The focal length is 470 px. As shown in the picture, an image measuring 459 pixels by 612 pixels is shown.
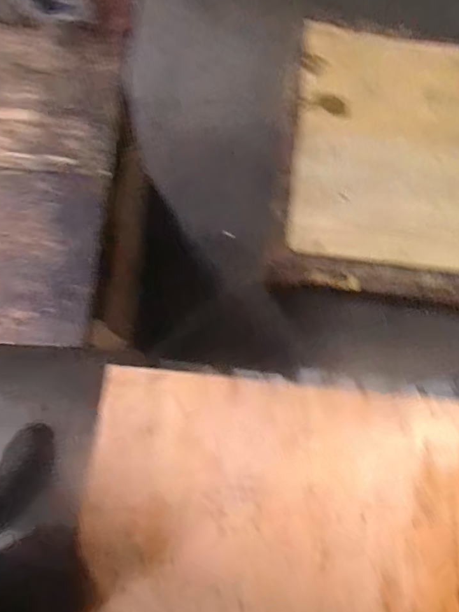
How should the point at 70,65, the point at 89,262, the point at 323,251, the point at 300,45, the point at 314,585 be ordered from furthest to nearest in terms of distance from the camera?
1. the point at 300,45
2. the point at 323,251
3. the point at 70,65
4. the point at 89,262
5. the point at 314,585

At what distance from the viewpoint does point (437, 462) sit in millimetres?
868

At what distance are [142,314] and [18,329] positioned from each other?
1.586 feet

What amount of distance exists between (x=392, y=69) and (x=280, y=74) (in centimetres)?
37.9

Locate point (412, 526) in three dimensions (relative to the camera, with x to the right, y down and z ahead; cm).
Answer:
(34.7, 41.5, 85.8)

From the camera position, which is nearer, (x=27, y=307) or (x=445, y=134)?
(x=27, y=307)

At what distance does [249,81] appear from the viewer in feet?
5.37

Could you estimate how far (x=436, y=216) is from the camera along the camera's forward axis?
143.2 centimetres

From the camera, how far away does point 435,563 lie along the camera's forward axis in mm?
839

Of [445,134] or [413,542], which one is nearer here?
[413,542]

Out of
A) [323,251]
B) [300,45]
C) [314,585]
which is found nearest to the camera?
[314,585]

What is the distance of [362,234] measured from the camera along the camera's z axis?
1.40 metres

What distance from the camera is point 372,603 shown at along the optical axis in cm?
82.8

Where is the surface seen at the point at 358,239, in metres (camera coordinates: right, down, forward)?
(0.398, -0.203, 1.398)

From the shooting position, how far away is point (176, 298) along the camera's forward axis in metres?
1.37

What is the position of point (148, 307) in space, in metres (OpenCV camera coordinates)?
(-0.227, 0.005, 1.362)

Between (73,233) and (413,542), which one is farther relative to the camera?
(73,233)

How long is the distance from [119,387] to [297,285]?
677mm

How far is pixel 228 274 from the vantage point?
4.570 ft

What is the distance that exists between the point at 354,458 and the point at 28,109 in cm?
100.9

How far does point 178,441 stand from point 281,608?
337 mm

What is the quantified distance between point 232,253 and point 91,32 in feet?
2.12

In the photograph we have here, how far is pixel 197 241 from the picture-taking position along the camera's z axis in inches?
54.09
